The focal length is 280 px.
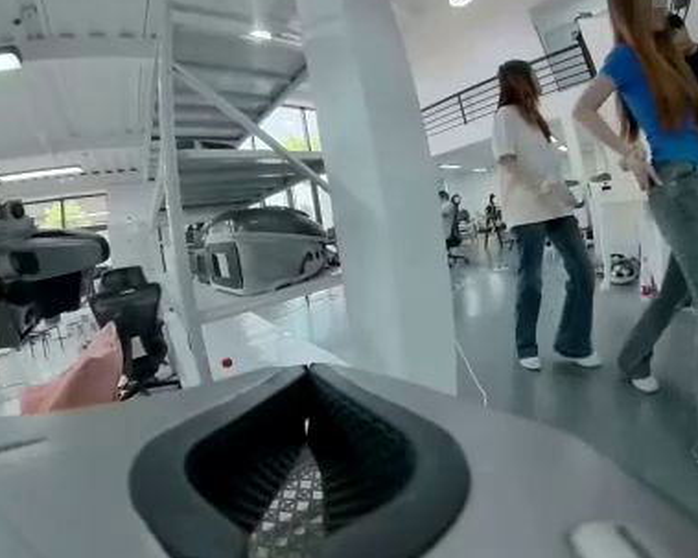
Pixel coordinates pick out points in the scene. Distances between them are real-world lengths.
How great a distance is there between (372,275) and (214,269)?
54.2 centimetres

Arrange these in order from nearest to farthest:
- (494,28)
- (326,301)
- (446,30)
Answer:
(326,301) → (494,28) → (446,30)

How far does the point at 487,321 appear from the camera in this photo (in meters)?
2.20

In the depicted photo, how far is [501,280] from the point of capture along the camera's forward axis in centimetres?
313.2

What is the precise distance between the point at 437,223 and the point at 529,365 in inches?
47.61

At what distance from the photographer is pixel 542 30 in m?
4.03

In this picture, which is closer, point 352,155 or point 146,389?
point 352,155

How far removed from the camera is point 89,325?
1.90 meters

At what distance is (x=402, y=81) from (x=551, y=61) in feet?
20.81

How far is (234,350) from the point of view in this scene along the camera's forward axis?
1.41 metres

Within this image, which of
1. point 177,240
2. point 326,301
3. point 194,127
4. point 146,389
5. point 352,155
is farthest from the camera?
point 326,301

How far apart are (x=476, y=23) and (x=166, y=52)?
729.7 cm

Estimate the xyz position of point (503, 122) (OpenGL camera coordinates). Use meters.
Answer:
(0.811, 0.762, -1.208)

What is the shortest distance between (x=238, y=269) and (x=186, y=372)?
77.5 centimetres

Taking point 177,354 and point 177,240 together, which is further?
point 177,354

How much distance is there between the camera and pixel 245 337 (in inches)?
62.48

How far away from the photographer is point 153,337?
1.84 meters

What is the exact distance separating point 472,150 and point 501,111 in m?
5.74

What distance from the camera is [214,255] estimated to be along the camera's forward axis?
2.823 feet

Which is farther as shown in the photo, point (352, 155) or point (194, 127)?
point (194, 127)

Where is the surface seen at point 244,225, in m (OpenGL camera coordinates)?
(-0.305, 0.151, -0.763)

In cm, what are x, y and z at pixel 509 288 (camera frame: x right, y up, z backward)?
(171.5, -13.4, -285.7)

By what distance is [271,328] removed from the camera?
1706 mm
